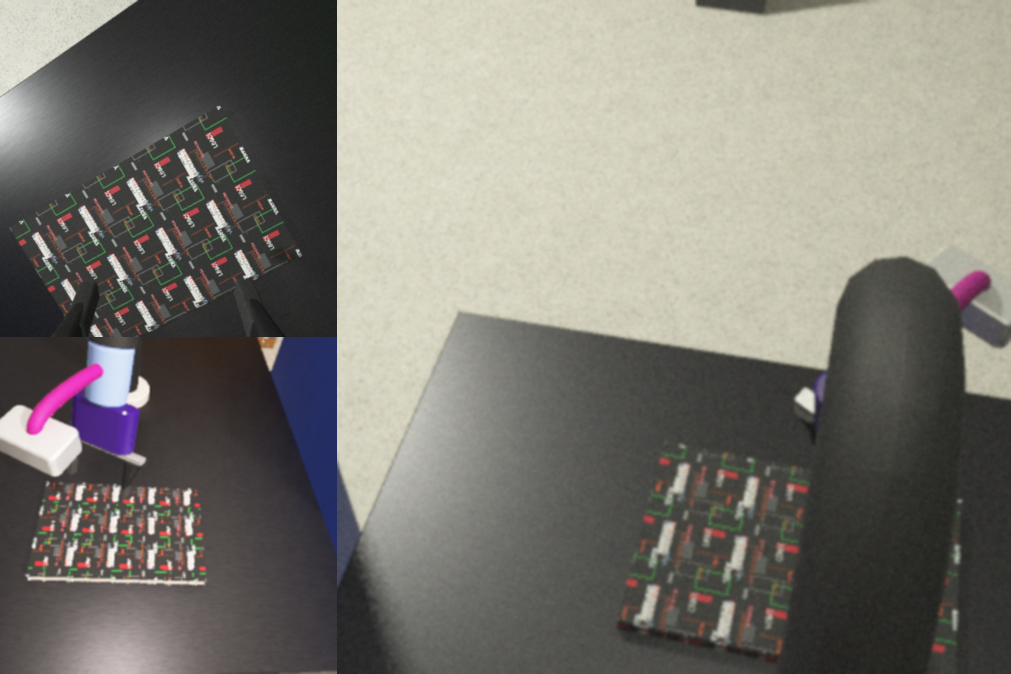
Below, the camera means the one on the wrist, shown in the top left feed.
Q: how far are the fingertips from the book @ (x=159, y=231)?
11 centimetres.
